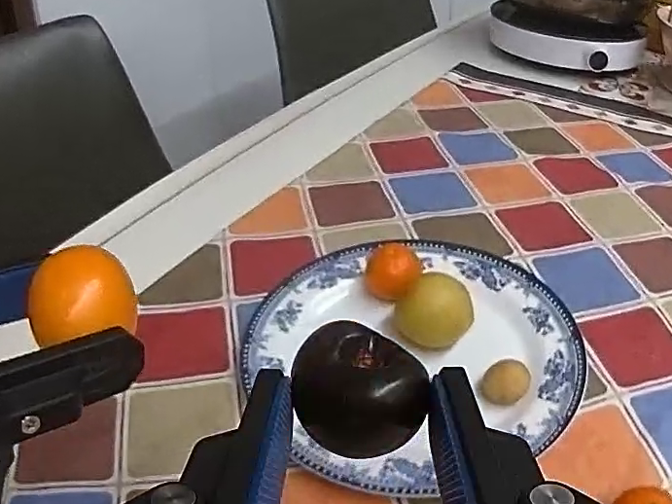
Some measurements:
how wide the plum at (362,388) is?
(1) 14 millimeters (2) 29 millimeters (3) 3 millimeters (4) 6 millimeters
2
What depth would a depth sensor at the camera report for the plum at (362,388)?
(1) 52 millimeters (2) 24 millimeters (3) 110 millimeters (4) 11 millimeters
3
